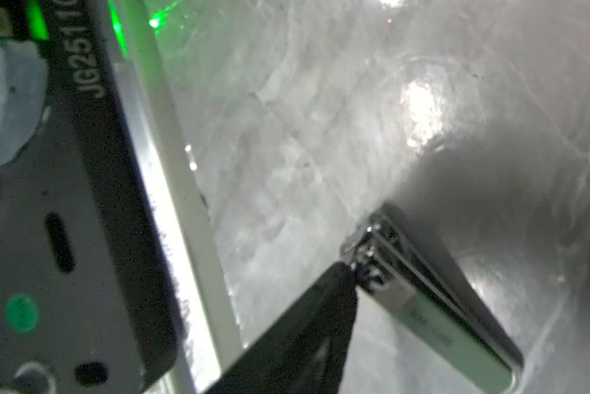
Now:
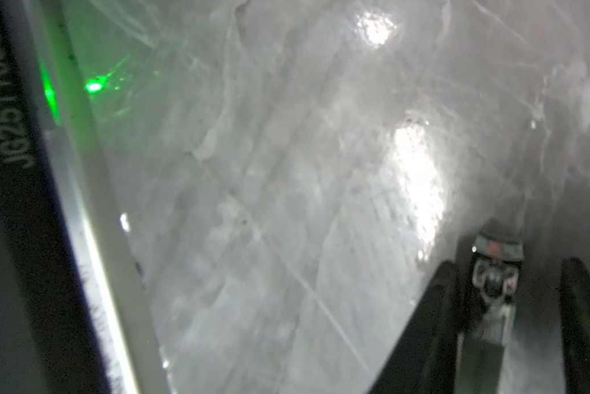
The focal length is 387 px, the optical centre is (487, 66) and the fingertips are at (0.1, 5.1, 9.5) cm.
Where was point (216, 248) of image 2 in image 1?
[278, 187]
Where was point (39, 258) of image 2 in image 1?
[113, 184]
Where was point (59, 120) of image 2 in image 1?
[126, 53]
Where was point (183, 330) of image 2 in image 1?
[246, 261]
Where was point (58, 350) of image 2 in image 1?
[132, 274]
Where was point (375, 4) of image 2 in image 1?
out of view
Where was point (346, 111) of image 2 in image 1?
[410, 62]
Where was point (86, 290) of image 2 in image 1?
[155, 218]
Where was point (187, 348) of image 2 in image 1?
[250, 278]
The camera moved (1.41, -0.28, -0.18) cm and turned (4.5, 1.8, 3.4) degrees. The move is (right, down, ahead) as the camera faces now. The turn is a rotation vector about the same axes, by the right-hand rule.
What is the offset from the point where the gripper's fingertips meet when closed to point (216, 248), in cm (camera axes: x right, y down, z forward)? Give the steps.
Match in image 1: (278, 187)
Lens distortion: small
With the camera's turn undone = (278, 187) rotated by (-4.5, -1.8, -3.4) degrees = (264, 237)
Shift in x = 264 - 216 = 48 px
Pixels from centre = 264 - 487 = -223 px
Depth = (focal length * move right - pixels from centre * move ahead) / shift = (387 * 1.41 - (-223) * (-0.18)) / 48 = (545.67 - 40.14) / 48 = 505.53 / 48 = 10.5 cm
Right of the camera: about -7.4 cm
Down from the camera: about 4.6 cm
From the fingertips = (right, down, depth) - fingertips = (-7.4, 4.6, 10.5) - (0.1, 5.1, 9.5) = (-7.5, -0.5, 1.0) cm
If I closed now, would that point be between the fingertips? no
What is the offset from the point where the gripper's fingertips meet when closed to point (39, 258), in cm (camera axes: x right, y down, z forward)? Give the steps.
Match in image 1: (113, 184)
Lens distortion: small
With the camera's turn undone = (113, 184) rotated by (-4.5, -1.8, -3.4) degrees = (86, 247)
Shift in x = 86 - 39 = 47 px
Pixels from centre = 86 - 487 = -401 px
Depth = (focal length * move right - pixels from centre * move ahead) / shift = (387 * 1.41 - (-401) * (-0.18)) / 47 = (545.67 - 72.18) / 47 = 473.49 / 47 = 10.1 cm
Right of the camera: about -11.7 cm
Down from the camera: about 4.7 cm
From the fingertips = (right, down, depth) - fingertips = (-11.7, 4.7, 10.1) - (0.1, 5.1, 9.5) = (-11.8, -0.4, 0.6) cm
If I closed now, would that point be between the fingertips? no
